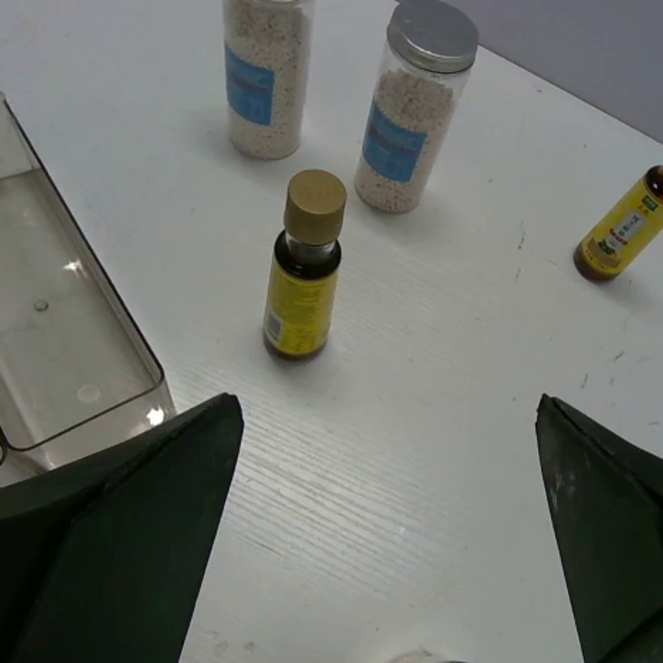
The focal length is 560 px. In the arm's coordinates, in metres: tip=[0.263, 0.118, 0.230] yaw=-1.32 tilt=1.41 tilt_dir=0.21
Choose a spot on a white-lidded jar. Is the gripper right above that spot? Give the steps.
White-lidded jar: at (431, 36)
Spot straight below the gripper: (314, 547)
Offset right in the image ≈ 0.031 m
Offset up in the image ≈ 0.279 m
Image right, in the arm's axes = (cos(yaw), sin(yaw)) = (cos(-1.32), sin(-1.32)) = (0.248, -0.969)
Image up, in the arm's axes = (-sin(yaw), cos(yaw)) = (0.969, 0.248)
Move = offset right * image right + offset up * image up = 0.031 * (0.248, -0.969) + 0.279 * (0.969, 0.248) = (0.278, 0.039) m
Target = tip + move = (0.263, 0.118) + (0.278, 0.039) = (0.541, 0.157) m
Distance to move = sqrt(0.278^2 + 0.039^2) = 0.281 m
Lined up (within 0.02 m)? 0.281 >= 0.02, so no
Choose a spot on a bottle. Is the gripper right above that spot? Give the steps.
Bottle: at (660, 191)
Spot straight below the gripper: (314, 547)
Offset right in the image ≈ 0.217 m
Offset up in the image ≈ 0.240 m
Image right, in the arm's axes = (cos(yaw), sin(yaw)) = (cos(-1.32), sin(-1.32)) = (0.248, -0.969)
Image up, in the arm's axes = (-sin(yaw), cos(yaw)) = (0.969, 0.248)
Move = offset right * image right + offset up * image up = 0.217 * (0.248, -0.969) + 0.240 * (0.969, 0.248) = (0.286, -0.151) m
Target = tip + move = (0.263, 0.118) + (0.286, -0.151) = (0.549, -0.033) m
Distance to move = sqrt(0.286^2 + (-0.151)^2) = 0.323 m
Lined up (within 0.02 m)? 0.323 >= 0.02, so no
